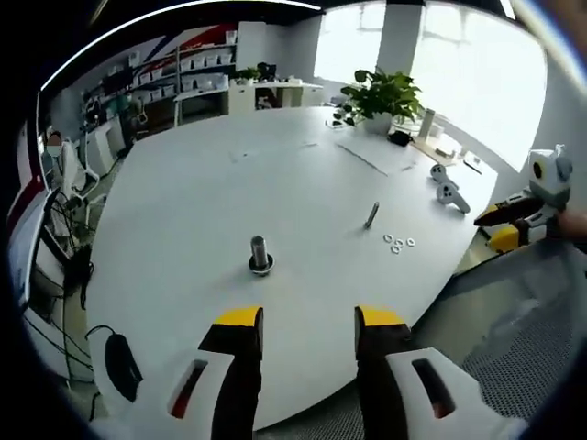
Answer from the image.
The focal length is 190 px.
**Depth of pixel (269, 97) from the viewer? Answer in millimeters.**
Maybe 3571 mm.

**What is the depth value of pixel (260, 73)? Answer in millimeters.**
Roughly 2770 mm from the viewpoint.

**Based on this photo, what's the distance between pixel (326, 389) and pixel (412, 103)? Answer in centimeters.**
It comes to 110 cm.

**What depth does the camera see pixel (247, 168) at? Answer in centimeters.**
The camera is 49 cm from pixel (247, 168).

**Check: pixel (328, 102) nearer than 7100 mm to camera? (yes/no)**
Yes

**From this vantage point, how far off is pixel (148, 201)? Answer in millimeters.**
It's 367 mm away.

